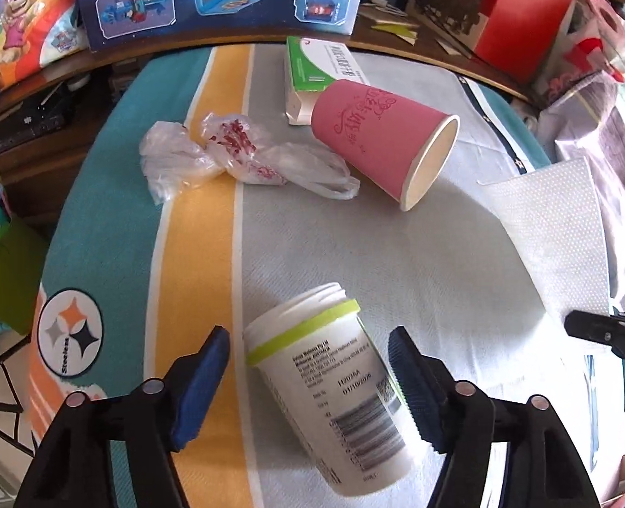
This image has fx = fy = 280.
- depth separation the surface at (176, 432) to the surface at (235, 208): 4.8 inches
- the surface at (128, 129) or the surface at (209, 271) in front: the surface at (209, 271)
- the surface at (137, 237) depth (from camera): 6.4 inches
